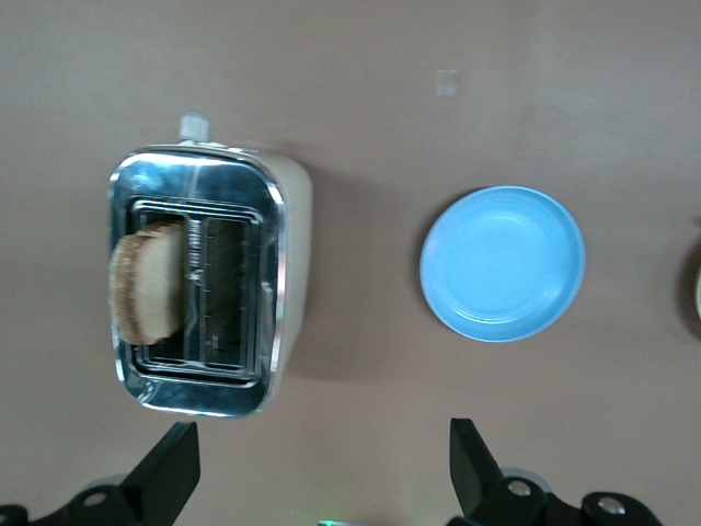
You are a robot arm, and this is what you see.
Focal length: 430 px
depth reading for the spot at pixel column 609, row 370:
58.0 centimetres
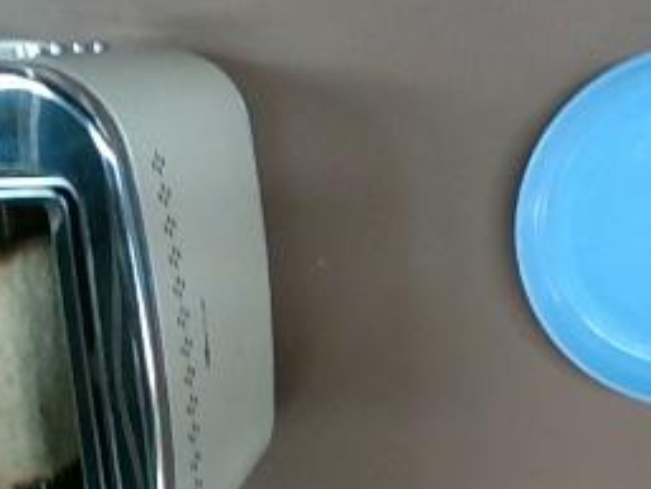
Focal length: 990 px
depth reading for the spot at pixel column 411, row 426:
58.3 centimetres
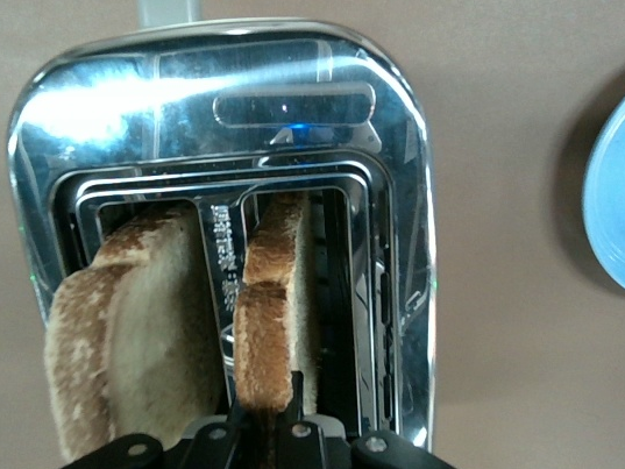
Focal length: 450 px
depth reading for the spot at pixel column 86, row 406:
12.8 centimetres
